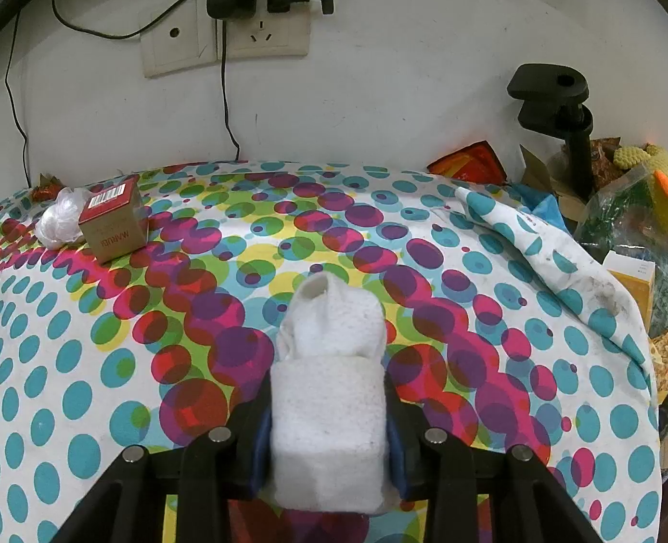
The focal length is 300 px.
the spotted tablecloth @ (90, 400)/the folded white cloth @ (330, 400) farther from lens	the spotted tablecloth
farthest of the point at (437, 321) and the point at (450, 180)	the point at (450, 180)
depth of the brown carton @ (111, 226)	16.5 centimetres
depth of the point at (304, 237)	20.6 centimetres
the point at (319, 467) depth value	6.9 centimetres
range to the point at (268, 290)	16.9 centimetres
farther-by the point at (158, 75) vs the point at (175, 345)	8.1 centimetres
